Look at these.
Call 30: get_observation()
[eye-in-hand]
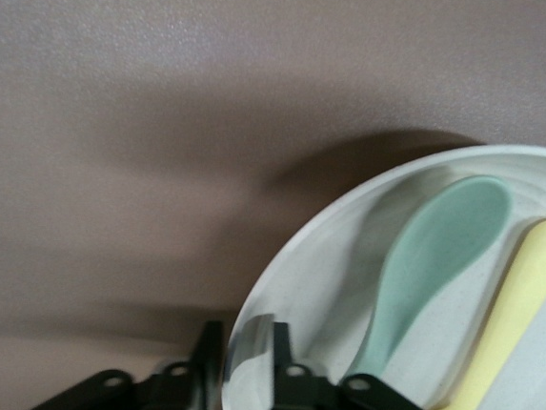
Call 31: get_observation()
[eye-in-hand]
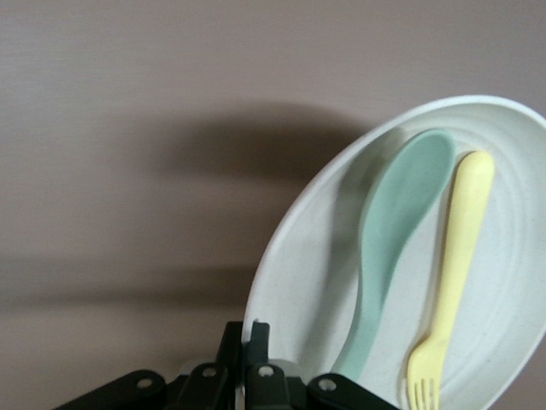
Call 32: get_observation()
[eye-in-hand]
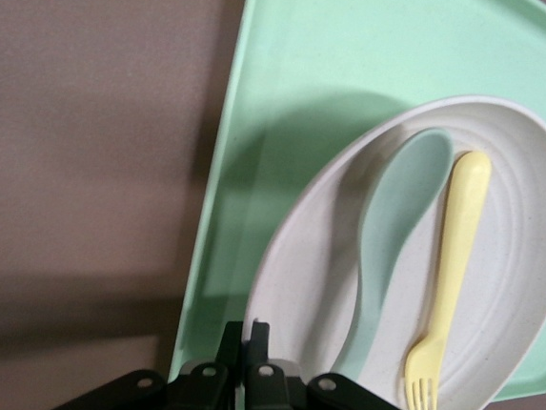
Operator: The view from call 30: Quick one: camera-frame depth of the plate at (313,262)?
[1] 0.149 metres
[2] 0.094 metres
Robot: 1
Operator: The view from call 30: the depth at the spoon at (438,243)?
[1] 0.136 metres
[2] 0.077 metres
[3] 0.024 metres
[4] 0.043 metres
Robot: 1
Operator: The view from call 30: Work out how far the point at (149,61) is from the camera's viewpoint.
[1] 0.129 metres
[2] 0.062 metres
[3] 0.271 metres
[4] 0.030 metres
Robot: 1
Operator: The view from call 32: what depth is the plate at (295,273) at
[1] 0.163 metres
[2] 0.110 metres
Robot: 1
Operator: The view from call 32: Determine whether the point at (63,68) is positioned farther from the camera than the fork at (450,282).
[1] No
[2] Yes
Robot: 1
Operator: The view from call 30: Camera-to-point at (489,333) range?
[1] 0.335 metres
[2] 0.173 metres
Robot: 2
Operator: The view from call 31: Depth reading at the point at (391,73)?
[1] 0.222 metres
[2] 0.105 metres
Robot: 1
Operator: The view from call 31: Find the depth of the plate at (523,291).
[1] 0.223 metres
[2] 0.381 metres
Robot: 1
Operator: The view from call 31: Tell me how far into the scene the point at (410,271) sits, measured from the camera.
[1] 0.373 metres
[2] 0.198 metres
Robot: 2
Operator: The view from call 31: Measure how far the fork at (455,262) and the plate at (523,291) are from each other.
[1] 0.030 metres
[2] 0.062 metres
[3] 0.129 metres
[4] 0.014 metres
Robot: 2
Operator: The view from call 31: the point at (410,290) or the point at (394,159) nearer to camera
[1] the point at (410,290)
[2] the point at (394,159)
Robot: 2
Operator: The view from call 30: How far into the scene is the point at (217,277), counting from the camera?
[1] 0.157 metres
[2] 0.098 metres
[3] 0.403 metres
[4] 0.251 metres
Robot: 1
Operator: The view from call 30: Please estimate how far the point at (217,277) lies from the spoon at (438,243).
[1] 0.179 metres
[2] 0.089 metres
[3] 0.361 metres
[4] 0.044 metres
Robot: 2
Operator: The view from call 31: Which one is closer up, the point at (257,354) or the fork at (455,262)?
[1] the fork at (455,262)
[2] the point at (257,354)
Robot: 2
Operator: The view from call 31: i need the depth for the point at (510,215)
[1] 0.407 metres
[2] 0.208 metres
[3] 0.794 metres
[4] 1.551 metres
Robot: 2
